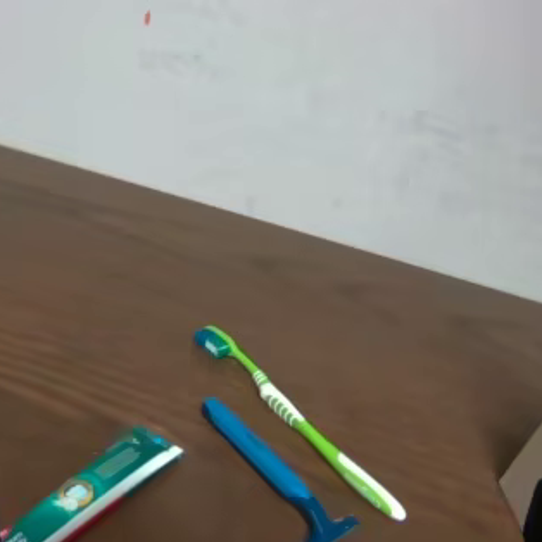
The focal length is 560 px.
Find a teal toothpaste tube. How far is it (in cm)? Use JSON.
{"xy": [142, 454], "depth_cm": 29.5}
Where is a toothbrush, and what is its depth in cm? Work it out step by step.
Position in the image: (211, 337)
Edge pixels: (202, 329), (405, 517)
Apparent size = √((405 − 202)² + (517 − 329)²) = 277 px
True size ≈ 18.2 cm
Depth = focal length × true size ÷ apparent size = 560 × 18.2 ÷ 277 = 36.8 cm
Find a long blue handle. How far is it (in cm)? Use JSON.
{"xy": [283, 480], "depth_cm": 29.9}
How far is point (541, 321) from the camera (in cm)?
58.0
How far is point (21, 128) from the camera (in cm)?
60.6
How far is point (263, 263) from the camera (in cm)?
53.7
